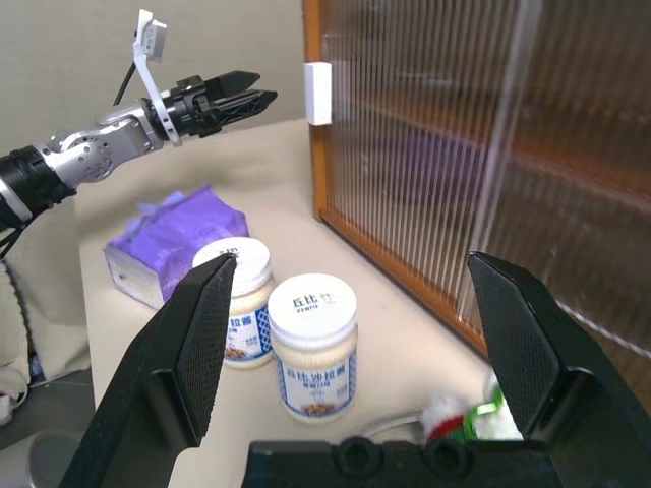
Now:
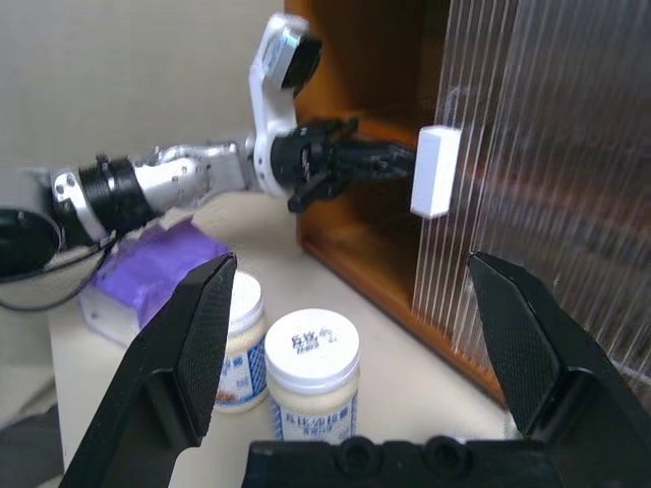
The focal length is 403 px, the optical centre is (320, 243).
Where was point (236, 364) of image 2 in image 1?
[245, 323]
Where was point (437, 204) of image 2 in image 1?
moved
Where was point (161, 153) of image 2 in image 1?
moved
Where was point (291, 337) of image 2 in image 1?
[293, 299]
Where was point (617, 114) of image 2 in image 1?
[618, 80]
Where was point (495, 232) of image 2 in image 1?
[497, 201]
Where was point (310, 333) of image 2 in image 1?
[311, 296]
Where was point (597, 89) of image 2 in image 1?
[598, 55]
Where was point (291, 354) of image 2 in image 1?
[293, 314]
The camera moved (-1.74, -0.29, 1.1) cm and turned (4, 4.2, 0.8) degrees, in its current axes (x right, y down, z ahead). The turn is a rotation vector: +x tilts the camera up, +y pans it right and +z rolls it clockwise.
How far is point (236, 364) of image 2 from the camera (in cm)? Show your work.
Match in image 1: (245, 323)
Lens distortion: small
Without the rotation = (245, 323) rotated by (-4, -4.2, -0.8) degrees = (214, 356)
Shift in x = 214 - 236 = -22 px
Pixels from centre = 214 - 320 = -106 px
Depth = (focal length * move right - pixels from centre * move ahead) / shift = (403 * (-1.74) - (-106) * 1.1) / (-22) = (-701.22 - (-116.6)) / (-22) = -584.62 / (-22) = 26.6 cm
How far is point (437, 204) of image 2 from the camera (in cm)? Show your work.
Match in image 1: it moved, so can't triangulate
Depth: about 26.6 cm
